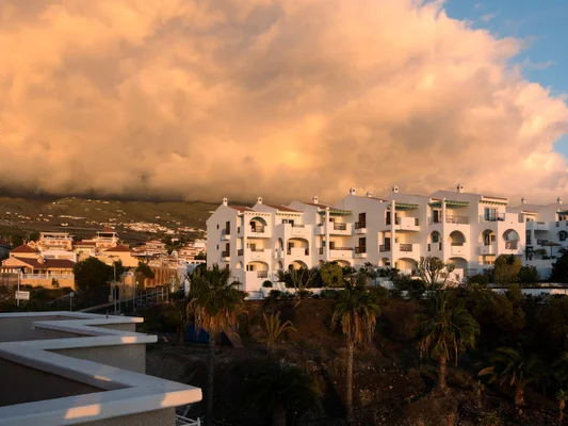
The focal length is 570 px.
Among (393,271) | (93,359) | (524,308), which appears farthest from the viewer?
(393,271)

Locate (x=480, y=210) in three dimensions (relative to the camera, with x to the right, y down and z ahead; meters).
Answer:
(19.26, -0.26, 56.88)

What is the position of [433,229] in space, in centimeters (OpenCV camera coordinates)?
(1452, 161, 5626)

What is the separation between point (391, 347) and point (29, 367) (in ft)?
117

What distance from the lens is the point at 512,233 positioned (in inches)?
2297

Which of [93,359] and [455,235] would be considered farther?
[455,235]

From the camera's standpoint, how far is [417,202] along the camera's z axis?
58.3 meters

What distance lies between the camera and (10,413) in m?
4.74

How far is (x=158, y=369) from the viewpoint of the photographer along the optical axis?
37.7 meters

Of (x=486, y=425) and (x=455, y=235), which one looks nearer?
(x=486, y=425)

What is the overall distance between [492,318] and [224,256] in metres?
30.3

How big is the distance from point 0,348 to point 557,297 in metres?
39.6

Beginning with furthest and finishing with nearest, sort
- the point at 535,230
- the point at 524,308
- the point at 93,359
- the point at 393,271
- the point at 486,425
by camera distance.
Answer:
the point at 535,230 > the point at 393,271 > the point at 524,308 > the point at 486,425 > the point at 93,359

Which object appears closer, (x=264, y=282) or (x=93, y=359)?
(x=93, y=359)

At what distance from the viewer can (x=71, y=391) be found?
631 centimetres

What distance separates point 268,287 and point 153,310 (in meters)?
10.9

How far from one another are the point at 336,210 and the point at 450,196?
1176cm

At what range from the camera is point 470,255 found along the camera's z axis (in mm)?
56161

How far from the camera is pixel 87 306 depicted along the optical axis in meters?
70.4

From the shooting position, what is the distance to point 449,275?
5192 centimetres

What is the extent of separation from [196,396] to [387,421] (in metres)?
27.0

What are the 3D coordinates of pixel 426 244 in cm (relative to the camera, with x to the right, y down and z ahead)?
(1405, 310, 5684)

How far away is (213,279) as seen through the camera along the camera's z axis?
29.6 meters
